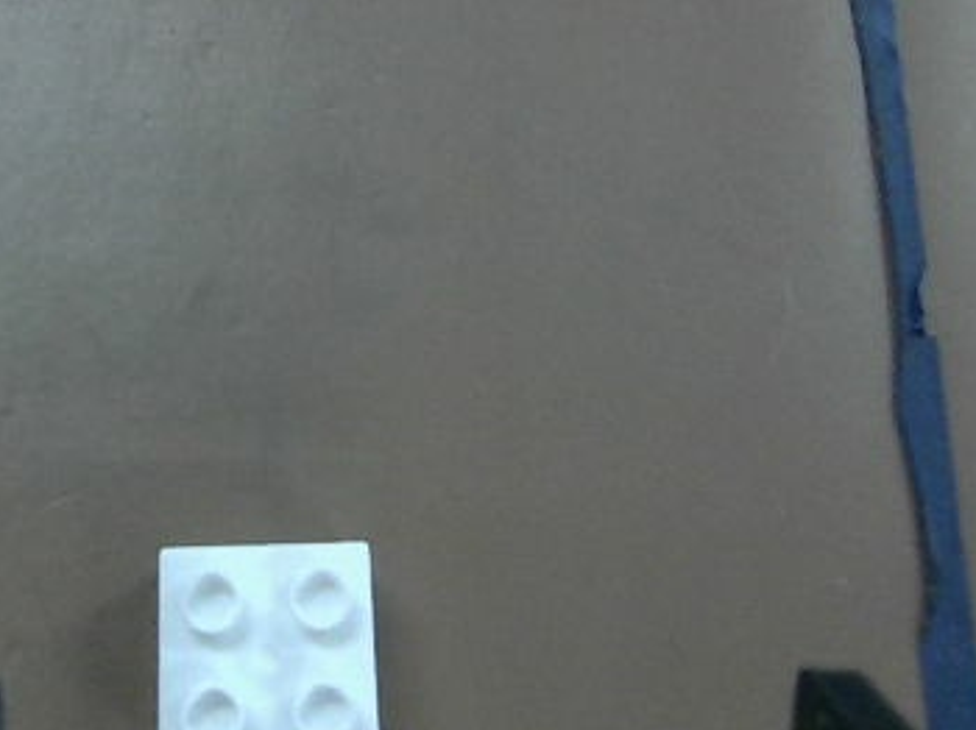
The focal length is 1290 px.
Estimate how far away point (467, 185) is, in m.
0.234
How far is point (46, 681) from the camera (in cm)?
20.4
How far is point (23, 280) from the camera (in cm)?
22.6
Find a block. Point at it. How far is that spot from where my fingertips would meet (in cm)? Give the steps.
Where the fingertips would meet: at (394, 718), depth ≈ 16.0 cm
Block: at (269, 625), depth ≈ 18.8 cm
Ahead = object depth - fingertip depth = 18.8 - 16.0 = 2.8 cm
Right of the fingertips ≈ -1.6 cm
Down from the fingertips ≈ -0.3 cm
Total distance = √(ahead² + right² + down²) = √(2.8² + (-1.6)² + (-0.3)²) = 3.2 cm
